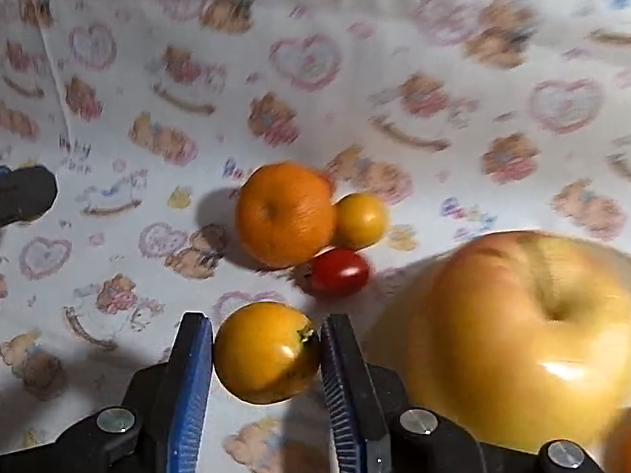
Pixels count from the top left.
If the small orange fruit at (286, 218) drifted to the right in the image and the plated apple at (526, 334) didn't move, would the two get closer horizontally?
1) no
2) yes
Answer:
2
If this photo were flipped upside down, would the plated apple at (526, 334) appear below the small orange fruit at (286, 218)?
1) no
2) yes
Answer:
1
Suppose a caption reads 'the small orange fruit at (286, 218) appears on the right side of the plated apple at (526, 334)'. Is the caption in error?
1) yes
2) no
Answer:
1
